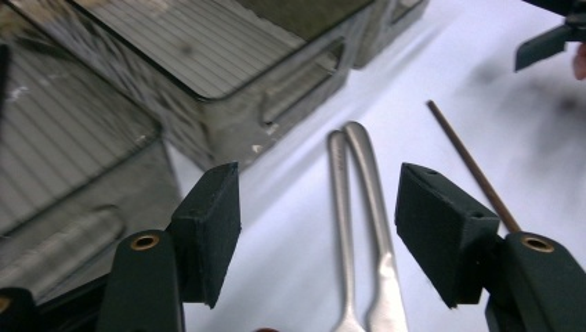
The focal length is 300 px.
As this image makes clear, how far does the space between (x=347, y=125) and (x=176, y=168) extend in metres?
0.131

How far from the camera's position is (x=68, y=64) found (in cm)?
23.7

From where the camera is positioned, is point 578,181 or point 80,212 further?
point 578,181

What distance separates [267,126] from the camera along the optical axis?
0.626 feet

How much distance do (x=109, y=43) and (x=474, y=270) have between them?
0.198m

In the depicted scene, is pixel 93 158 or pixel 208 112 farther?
pixel 93 158

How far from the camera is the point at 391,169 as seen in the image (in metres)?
0.224

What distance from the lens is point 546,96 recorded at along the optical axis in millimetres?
293

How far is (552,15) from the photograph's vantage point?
381 millimetres

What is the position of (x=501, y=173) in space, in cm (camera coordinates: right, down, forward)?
(16.3, 0.6, 23.3)

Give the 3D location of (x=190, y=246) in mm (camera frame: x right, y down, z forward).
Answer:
(-24, 19, 69)

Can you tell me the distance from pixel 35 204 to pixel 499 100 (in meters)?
0.375

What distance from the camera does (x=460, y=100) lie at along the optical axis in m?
0.276

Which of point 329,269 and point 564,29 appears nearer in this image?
point 329,269

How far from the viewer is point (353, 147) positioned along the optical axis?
225mm

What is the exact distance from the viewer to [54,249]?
0.164 meters

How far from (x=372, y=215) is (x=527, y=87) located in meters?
0.235

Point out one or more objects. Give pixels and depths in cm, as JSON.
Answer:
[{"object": "fork", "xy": [339, 208], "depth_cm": 19.8}]
